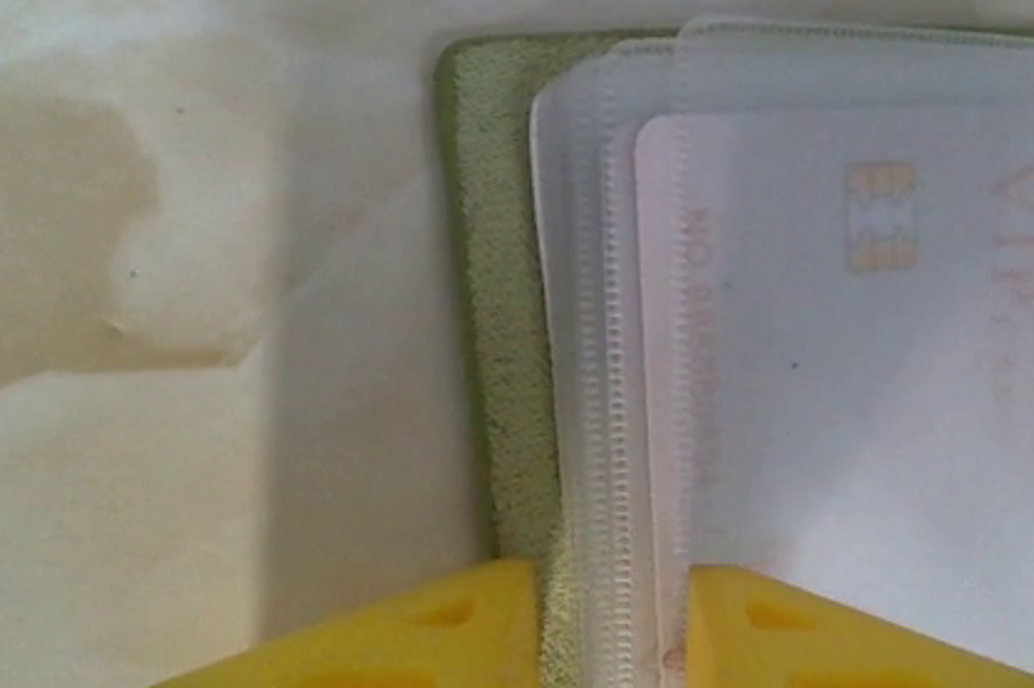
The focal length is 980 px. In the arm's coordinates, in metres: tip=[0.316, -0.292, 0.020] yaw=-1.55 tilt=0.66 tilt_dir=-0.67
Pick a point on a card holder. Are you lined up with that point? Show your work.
Card holder: at (488, 300)
Spot straight below the gripper: (610, 613)
Offset right in the image ≈ -0.010 m
Offset up in the image ≈ 0.030 m
Image right, in the arm's axes = (cos(yaw), sin(yaw)) = (cos(-1.55), sin(-1.55)) = (0.021, -1.000)
Image up, in the arm's axes = (-sin(yaw), cos(yaw)) = (1.000, 0.021)
Move = offset right × image right + offset up × image up = -0.010 × (0.021, -1.000) + 0.030 × (1.000, 0.021) = (0.030, 0.011) m
New position = tip + move = (0.316, -0.292) + (0.030, 0.011) = (0.346, -0.281) m
Length of the move = √(0.030² + 0.011²) = 0.032 m
Lined up (within 0.02 m)? 0.032 ≥ 0.02, so no
